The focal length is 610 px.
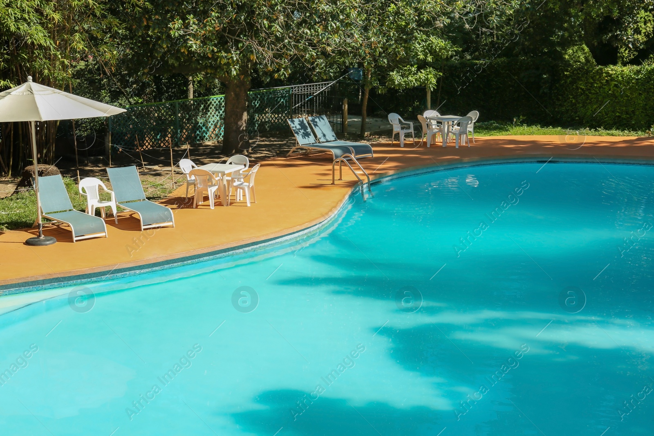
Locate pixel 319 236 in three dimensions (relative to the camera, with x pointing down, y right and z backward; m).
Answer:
(0.28, -0.12, -9.33)

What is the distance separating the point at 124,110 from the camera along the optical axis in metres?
8.26

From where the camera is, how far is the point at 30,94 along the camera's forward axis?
7719mm

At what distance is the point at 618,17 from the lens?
59.6 ft

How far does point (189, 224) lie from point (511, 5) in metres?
11.3

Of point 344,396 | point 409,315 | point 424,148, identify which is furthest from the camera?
point 424,148

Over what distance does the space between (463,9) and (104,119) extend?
424 inches

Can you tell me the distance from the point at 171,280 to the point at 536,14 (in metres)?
15.6

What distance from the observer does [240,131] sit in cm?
1555

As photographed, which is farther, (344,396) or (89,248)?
(89,248)

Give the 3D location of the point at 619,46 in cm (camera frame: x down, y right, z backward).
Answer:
(-542, 924, -1911)

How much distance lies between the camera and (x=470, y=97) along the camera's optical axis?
840 inches

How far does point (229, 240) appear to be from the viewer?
8242 millimetres

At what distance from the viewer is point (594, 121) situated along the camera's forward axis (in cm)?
1947

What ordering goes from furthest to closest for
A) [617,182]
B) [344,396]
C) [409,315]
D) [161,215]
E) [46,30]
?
[617,182] → [46,30] → [161,215] → [409,315] → [344,396]

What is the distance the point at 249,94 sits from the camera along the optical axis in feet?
58.2

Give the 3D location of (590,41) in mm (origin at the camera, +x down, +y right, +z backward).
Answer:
(-5619, 8377, -19234)

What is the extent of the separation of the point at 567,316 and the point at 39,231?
668 cm

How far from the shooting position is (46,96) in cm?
780

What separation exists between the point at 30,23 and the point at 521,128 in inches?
576

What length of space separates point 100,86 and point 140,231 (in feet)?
36.9

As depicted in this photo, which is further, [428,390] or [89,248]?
[89,248]

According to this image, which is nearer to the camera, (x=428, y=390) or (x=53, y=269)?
(x=428, y=390)
